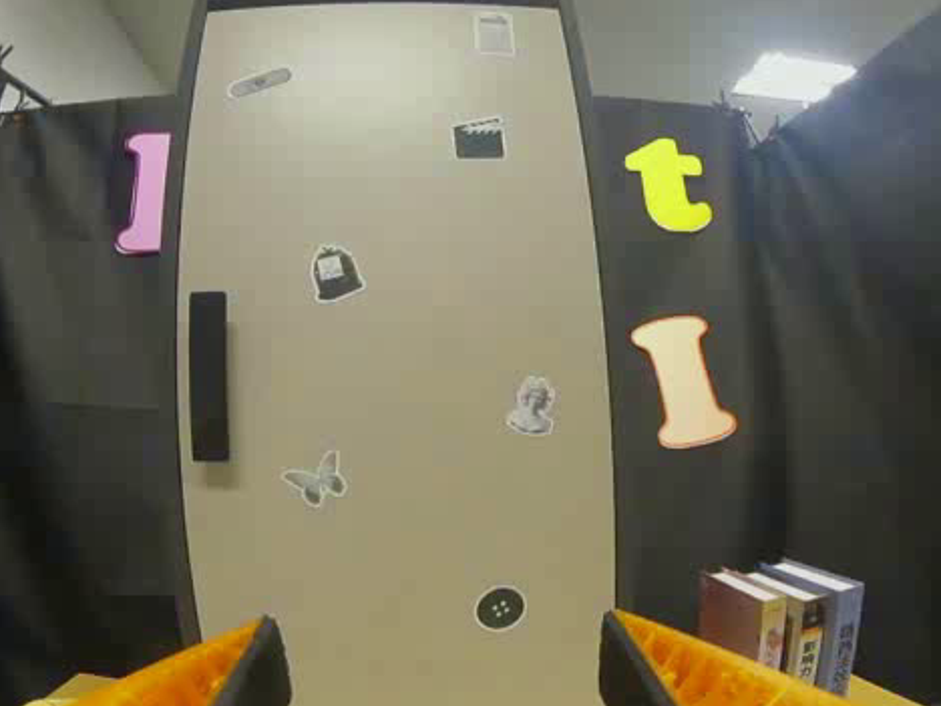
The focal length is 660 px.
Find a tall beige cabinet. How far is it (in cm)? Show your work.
Location: (393, 403)
Edges: (184, 409), (605, 378)
Span in the image = √((605 - 184)² + (409 - 378)²) = 422 px
Real span ≈ 32.8 cm
Depth = focal length · real span / span in the image = 660 · 32.8 / 422 = 51.3 cm
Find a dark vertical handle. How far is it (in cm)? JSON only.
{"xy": [208, 377], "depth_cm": 46.8}
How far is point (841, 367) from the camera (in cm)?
106.6
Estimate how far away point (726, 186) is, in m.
1.54
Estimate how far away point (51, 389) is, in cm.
110.2
